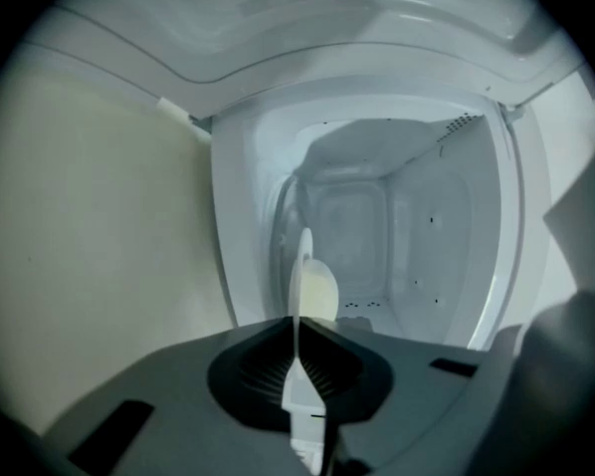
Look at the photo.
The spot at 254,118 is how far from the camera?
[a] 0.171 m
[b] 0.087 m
[b]
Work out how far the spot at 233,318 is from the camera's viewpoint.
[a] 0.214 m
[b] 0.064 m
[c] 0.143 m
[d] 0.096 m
[c]
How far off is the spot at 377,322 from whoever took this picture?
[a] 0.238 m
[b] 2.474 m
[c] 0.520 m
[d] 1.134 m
[a]
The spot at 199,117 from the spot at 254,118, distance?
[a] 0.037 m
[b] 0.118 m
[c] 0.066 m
[a]
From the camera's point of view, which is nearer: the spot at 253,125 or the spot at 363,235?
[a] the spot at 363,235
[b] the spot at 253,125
[b]
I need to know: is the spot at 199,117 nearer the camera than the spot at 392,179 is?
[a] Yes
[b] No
[a]
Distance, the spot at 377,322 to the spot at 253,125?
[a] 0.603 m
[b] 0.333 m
[b]
